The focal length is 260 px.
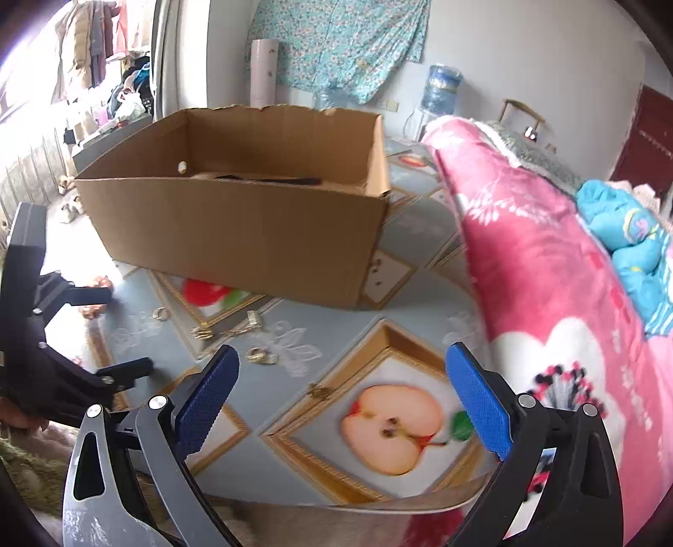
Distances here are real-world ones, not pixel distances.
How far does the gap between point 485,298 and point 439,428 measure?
178 mm

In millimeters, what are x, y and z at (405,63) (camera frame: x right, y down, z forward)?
(455, -1582, 1397)

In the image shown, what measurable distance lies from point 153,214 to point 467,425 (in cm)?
27.8

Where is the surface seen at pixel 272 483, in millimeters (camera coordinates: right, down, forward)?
(-45, 131, 120)

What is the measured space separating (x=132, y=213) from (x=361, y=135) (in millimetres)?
275

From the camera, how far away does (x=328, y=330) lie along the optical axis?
20.3 centimetres

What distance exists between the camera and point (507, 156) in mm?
533

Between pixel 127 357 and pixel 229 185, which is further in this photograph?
pixel 127 357

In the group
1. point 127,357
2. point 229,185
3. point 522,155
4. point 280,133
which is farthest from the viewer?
point 522,155

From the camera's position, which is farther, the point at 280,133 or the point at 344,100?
the point at 344,100

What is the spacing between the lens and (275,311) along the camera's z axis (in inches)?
8.19

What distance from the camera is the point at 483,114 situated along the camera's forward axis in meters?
1.530

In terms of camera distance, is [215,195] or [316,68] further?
[316,68]

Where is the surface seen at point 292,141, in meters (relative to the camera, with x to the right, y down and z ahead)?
(-0.070, -0.184, 0.313)

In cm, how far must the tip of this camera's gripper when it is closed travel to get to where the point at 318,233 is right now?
7.0

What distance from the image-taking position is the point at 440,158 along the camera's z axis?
1.865 feet

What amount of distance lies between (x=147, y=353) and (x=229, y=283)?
0.320 ft

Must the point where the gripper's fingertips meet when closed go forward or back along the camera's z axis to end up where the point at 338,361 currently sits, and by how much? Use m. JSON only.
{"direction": "forward", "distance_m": 0.056}

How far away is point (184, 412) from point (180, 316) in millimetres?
160

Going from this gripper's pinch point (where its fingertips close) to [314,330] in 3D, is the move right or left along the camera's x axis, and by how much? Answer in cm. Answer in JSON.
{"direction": "left", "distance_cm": 2.4}

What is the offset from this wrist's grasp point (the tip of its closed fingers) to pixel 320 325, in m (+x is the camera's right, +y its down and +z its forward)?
(-0.020, 0.003, 0.075)

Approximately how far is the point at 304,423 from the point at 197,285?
0.154 meters

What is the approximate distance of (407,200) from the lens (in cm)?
34.2

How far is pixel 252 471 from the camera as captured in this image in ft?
0.405

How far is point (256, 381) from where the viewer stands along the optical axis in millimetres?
167

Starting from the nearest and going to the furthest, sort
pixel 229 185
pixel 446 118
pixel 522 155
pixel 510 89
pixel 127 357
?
1. pixel 229 185
2. pixel 127 357
3. pixel 522 155
4. pixel 446 118
5. pixel 510 89

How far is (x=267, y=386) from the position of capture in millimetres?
165
